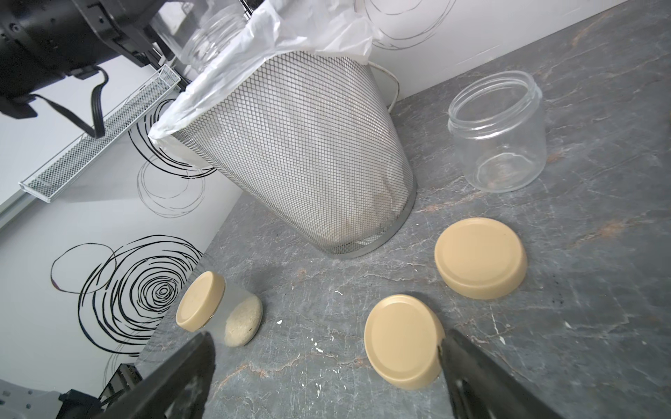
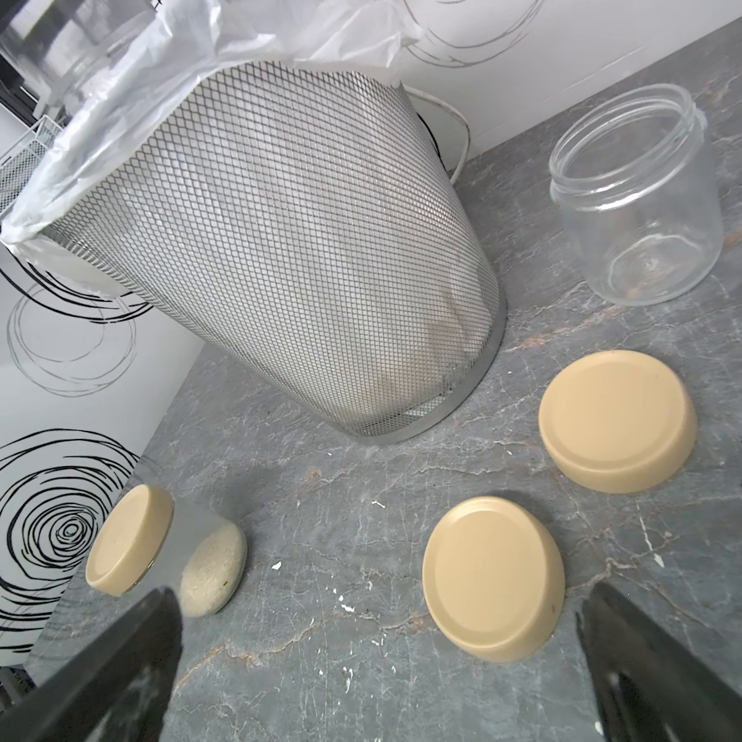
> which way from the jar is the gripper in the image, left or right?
Left
